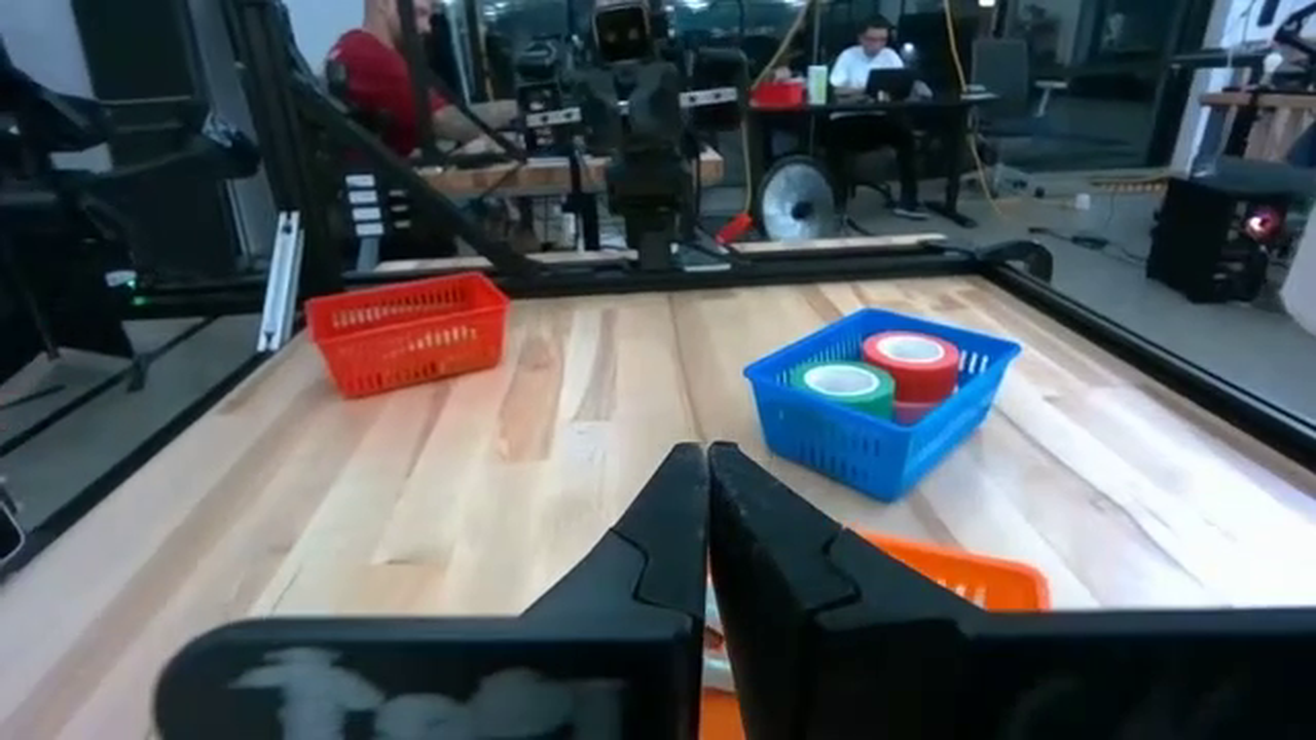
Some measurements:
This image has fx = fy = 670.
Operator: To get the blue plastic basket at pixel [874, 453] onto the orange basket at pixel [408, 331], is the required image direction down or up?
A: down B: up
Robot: B
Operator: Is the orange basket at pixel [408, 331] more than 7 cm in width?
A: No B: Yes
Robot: B
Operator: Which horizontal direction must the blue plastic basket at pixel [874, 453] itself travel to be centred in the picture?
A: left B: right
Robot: A
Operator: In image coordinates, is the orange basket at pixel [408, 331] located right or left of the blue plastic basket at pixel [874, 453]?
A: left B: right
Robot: A
